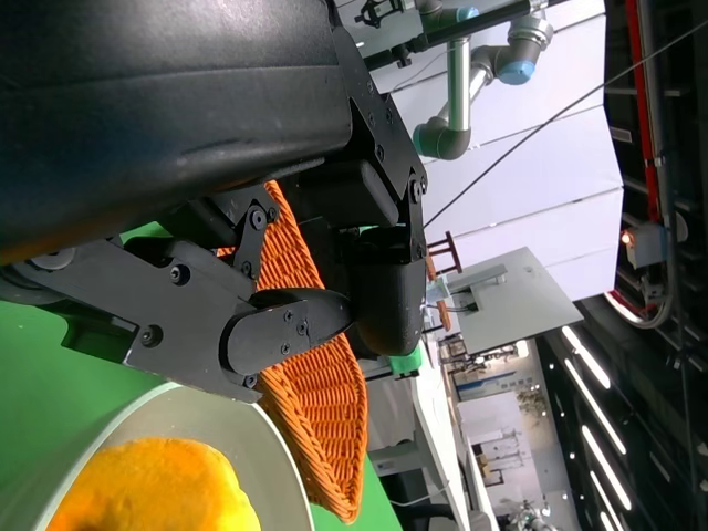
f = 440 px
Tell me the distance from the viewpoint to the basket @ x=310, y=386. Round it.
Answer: 0.5 m
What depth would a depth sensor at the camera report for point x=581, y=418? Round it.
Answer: 5.2 m
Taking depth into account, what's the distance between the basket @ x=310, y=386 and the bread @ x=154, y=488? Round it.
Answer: 0.3 m
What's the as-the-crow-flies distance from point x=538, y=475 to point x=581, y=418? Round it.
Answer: 0.9 m
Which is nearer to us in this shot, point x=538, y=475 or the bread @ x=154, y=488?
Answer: the bread @ x=154, y=488
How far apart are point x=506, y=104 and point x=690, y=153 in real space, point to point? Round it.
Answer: 2.7 m
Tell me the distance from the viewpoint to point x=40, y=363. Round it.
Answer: 0.2 m
